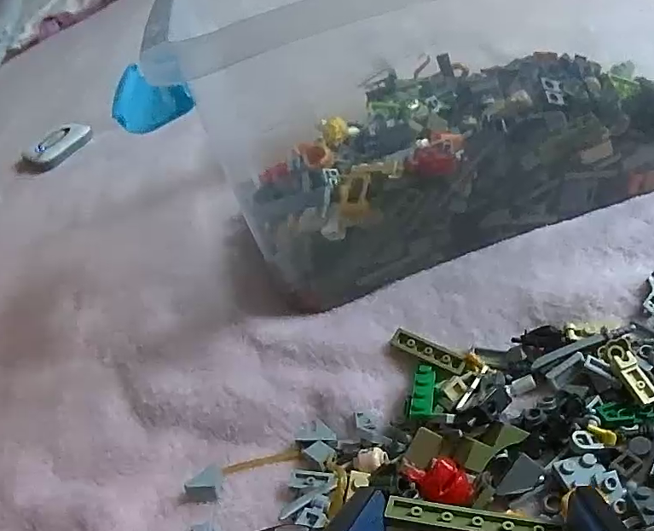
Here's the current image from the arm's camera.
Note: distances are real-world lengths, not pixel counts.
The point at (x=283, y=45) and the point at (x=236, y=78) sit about 2.3 centimeters from each other.
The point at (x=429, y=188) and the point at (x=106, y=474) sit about 18.8 centimeters from each other.
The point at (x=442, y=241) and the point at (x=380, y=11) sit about 11.7 centimeters from each other.
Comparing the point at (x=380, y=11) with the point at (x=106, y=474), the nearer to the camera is the point at (x=380, y=11).
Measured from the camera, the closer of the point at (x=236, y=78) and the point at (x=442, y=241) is the point at (x=236, y=78).
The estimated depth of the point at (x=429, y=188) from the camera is 27.3 centimeters.
